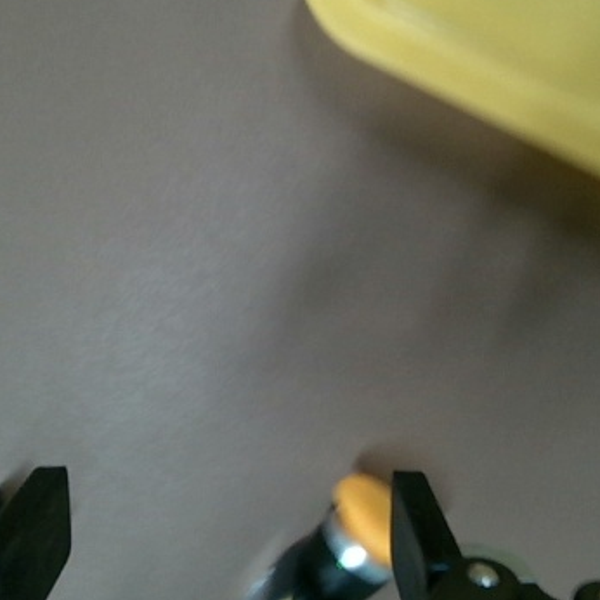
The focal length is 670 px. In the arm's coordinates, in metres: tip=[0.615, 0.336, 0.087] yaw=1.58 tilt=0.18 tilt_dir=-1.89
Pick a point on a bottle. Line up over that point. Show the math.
Bottle: pixel (330, 585)
Where the gripper would land: (290, 399)
Gap right in the image: about 0.017 m
Gap up in the image: about -0.055 m
Image right, in the arm's axes = (cos(yaw), sin(yaw)) = (cos(1.58), sin(1.58)) = (-0.009, 1.000)
Image up, in the arm's axes = (-sin(yaw), cos(yaw)) = (-1.000, -0.009)
Move = gap right * image right + gap up * image up = 0.017 * (-0.009, 1.000) + (-0.055) * (-1.000, -0.009) = (0.055, 0.017) m
Goal = tip + move = (0.615, 0.336) + (0.055, 0.017) = (0.670, 0.353) m
Length of the move = sqrt(0.055^2 + 0.017^2) = 0.058 m
Lined up before the move (within 0.02 m)? 0.058 >= 0.02, so no
